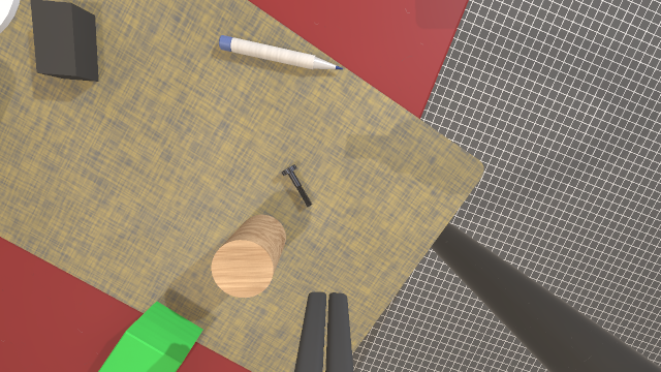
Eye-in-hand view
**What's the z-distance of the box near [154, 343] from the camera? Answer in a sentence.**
From the look of it, the box near [154, 343] is 20.9 cm from the camera.

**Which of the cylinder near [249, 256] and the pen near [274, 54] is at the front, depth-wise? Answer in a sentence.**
Between the pen near [274, 54] and the cylinder near [249, 256], the nearer to the camera turns out to be the cylinder.

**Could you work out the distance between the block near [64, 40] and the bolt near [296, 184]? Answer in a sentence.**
The distance separating the block near [64, 40] and the bolt near [296, 184] is roughly 17.9 cm.

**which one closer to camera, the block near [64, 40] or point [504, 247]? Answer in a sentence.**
Comparing how far the block near [64, 40] and point [504, 247] are from the camera, the nearer is the block near [64, 40].

